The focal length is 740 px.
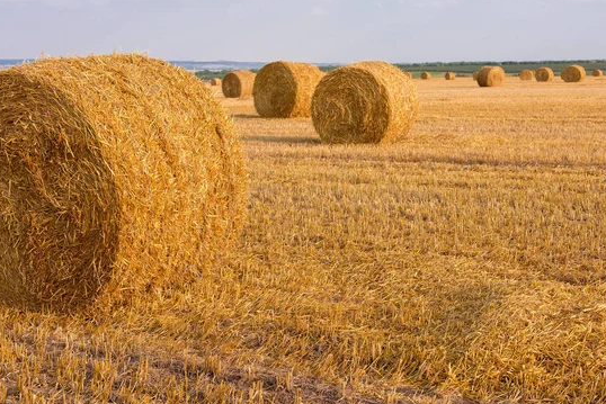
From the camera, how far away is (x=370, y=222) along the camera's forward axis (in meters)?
8.14

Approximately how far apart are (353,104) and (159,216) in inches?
386

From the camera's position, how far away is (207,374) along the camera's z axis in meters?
4.37

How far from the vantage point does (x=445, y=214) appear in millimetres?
8422

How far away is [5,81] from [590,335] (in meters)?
4.47

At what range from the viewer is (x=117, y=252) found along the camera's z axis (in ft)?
17.2

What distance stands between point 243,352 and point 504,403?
161 cm

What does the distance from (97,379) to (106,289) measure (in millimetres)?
1225

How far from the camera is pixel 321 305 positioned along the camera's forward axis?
5.44m

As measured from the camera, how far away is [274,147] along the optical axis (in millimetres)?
13994

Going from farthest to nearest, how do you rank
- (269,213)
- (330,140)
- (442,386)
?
1. (330,140)
2. (269,213)
3. (442,386)

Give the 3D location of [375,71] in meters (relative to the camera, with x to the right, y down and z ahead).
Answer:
(1.47, -2.65, 14.96)

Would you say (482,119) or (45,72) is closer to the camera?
(45,72)

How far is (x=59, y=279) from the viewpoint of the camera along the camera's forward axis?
17.6 ft

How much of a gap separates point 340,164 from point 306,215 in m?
3.88

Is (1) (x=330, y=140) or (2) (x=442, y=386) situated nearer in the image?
(2) (x=442, y=386)

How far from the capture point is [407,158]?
12710mm

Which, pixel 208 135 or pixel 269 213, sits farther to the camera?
pixel 269 213

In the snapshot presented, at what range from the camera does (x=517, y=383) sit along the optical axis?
14.0 ft

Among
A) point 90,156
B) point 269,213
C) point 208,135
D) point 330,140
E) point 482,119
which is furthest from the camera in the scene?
point 482,119

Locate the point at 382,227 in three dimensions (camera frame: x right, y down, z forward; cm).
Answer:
(84, 27, 780)

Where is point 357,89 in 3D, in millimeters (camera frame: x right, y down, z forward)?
(1100, -2267, 14845)

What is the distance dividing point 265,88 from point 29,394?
17.3 metres
